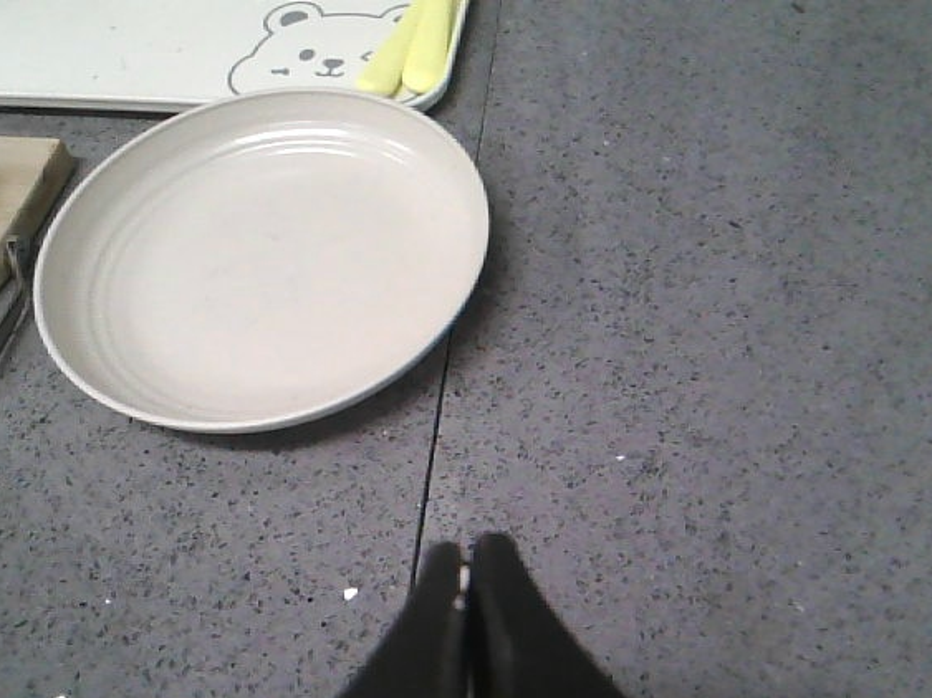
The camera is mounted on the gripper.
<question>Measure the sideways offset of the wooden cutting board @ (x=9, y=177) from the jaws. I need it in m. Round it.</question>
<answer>0.23 metres to the left, roughly.</answer>
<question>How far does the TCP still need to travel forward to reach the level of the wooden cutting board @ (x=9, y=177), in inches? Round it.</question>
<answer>12 inches in the pointing direction.</answer>
